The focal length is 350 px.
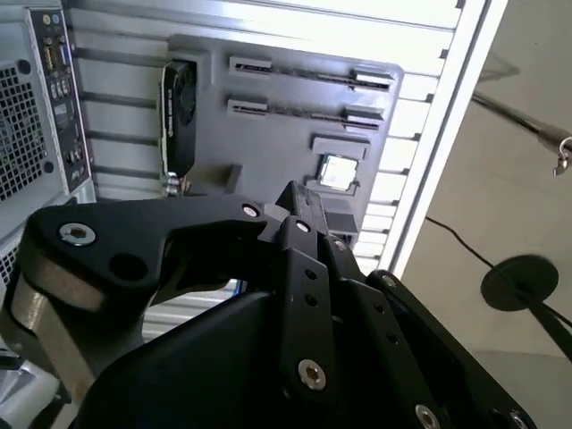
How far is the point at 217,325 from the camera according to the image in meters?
0.072

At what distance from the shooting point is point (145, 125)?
35.7cm

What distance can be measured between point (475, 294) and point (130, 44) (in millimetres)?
1659

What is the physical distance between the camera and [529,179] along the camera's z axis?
126.8cm

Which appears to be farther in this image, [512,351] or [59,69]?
[512,351]

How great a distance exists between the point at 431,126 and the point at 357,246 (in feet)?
0.532

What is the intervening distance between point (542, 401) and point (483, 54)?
189.9 centimetres

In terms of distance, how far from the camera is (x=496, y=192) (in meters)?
1.295

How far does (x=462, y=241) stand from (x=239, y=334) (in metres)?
1.495

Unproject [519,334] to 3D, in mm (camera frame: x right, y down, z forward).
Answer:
(1135, 585, 1692)

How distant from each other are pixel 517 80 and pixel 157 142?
117.7cm

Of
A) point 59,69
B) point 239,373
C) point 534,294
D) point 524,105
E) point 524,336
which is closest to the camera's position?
point 239,373

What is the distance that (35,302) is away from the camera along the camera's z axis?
67mm

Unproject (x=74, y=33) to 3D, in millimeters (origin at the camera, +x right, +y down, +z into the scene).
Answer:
(-188, -161, 312)

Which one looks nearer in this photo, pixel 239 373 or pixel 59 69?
pixel 239 373

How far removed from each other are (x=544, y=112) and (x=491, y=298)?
2.690 ft

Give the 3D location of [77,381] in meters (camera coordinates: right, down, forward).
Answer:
(-0.037, 0.030, 0.062)

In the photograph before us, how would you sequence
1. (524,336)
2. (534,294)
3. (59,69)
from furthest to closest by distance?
(524,336) > (534,294) > (59,69)

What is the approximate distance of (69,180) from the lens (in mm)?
336

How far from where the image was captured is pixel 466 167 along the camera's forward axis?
1.244 metres

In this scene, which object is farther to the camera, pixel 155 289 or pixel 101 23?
pixel 101 23

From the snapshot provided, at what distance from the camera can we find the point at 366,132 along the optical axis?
1.148 feet

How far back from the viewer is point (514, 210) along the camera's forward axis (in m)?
1.333
